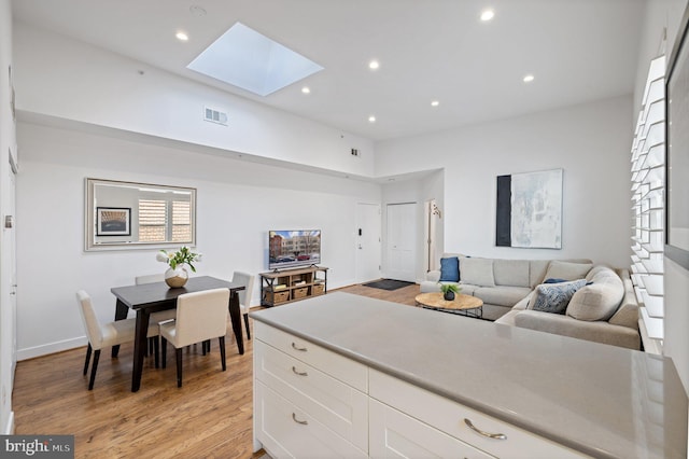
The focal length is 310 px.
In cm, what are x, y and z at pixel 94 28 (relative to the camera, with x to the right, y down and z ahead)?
(-237, -190, 293)

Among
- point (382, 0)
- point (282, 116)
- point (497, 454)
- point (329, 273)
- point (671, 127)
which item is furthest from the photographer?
point (329, 273)

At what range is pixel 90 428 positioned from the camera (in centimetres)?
213

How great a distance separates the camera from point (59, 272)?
11.4 ft

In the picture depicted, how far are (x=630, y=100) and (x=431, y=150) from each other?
9.49 ft

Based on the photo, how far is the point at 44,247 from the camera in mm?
3371

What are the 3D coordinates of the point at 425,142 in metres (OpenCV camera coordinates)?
(1.62, -1.73, 6.16)

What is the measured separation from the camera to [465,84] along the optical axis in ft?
13.2

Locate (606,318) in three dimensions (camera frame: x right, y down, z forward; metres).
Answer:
(2.13, 0.72, 2.51)

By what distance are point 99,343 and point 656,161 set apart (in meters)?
4.25

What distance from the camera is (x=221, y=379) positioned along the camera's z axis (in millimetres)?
2811

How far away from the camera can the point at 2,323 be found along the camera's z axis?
1.79 m

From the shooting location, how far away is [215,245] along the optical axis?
15.5 ft

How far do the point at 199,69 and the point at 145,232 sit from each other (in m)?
2.16

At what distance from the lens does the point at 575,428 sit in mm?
761

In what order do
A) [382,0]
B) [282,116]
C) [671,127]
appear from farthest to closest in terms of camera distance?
[282,116] → [382,0] → [671,127]

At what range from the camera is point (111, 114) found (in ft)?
11.0

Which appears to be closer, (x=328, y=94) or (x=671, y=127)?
(x=671, y=127)

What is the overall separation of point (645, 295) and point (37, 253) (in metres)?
5.43

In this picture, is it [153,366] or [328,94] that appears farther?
[328,94]

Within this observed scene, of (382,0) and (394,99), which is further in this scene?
(394,99)

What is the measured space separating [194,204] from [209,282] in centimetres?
146

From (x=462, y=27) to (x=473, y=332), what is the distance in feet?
9.11
